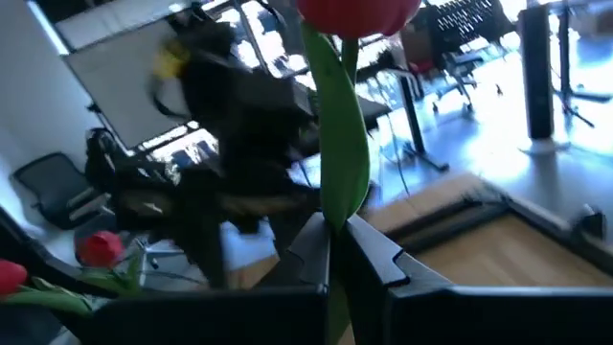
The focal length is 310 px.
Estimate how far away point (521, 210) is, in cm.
53.9
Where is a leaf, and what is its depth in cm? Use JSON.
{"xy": [343, 142], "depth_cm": 9.1}
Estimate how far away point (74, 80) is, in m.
2.772
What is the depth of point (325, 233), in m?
0.085
